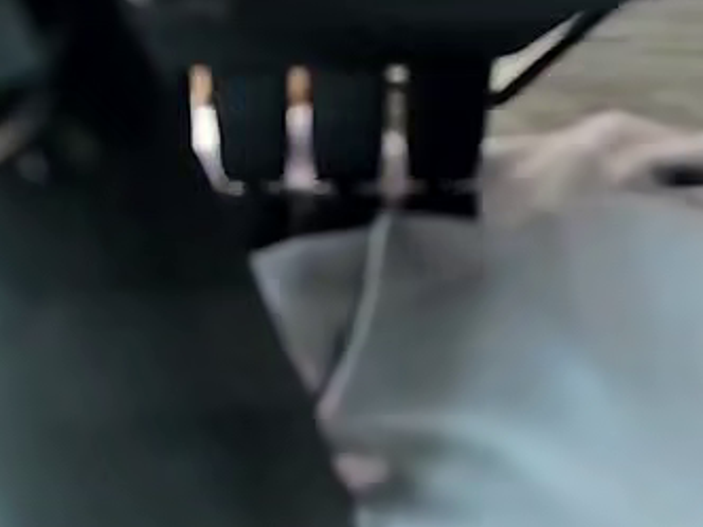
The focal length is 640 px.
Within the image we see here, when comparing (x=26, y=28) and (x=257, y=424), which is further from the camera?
(x=257, y=424)

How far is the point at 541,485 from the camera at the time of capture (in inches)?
4.61

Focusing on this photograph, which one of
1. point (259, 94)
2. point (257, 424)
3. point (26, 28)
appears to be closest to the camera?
point (26, 28)

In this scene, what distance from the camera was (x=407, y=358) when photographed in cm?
11.9

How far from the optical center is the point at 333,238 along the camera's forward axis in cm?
12.3

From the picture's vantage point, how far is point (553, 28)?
0.077 metres

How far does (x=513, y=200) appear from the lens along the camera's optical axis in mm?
122

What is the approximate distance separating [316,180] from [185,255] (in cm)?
6.6

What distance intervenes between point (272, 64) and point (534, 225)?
62mm

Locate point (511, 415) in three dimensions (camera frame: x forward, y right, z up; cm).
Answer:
(11.6, 2.8, -2.7)

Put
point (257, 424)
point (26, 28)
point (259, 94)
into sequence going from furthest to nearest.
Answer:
point (259, 94), point (257, 424), point (26, 28)

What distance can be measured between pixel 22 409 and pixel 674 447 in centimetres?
9.9

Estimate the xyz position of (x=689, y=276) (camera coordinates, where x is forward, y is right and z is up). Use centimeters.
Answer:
(11.0, 5.8, -0.2)

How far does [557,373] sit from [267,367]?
5.6 centimetres

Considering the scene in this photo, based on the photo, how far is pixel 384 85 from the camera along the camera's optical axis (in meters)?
0.114

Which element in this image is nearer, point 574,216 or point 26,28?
point 26,28

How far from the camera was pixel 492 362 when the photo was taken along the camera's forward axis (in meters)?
0.116

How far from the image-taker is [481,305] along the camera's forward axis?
0.383 ft

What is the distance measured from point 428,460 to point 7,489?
0.071m

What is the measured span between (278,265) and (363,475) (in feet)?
0.136

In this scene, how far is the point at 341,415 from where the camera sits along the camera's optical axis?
12.1 cm

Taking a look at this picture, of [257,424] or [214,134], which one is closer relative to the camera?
[257,424]

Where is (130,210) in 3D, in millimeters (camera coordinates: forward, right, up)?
(62, -22, 5)
